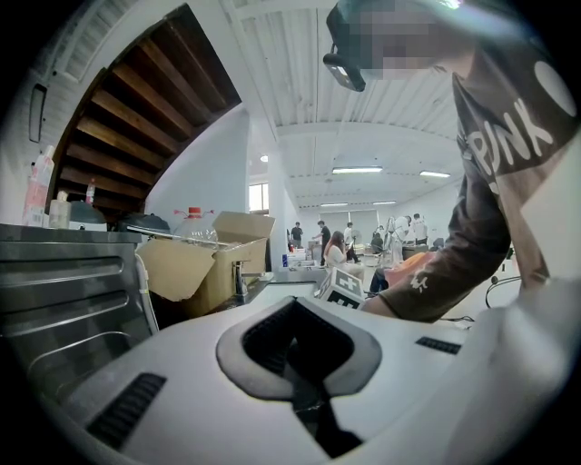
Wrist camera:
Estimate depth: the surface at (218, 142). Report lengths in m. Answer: Around 1.359 m.
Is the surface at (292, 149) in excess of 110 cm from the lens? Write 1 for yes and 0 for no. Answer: 1
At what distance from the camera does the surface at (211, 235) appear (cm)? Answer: Roughly 67.8 cm from the viewpoint.
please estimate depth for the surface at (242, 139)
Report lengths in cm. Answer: Its depth is about 132.9 cm.
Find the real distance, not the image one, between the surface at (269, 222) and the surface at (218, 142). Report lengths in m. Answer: Roughly 1.207 m in a straight line.
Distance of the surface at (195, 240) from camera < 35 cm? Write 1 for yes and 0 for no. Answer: 0
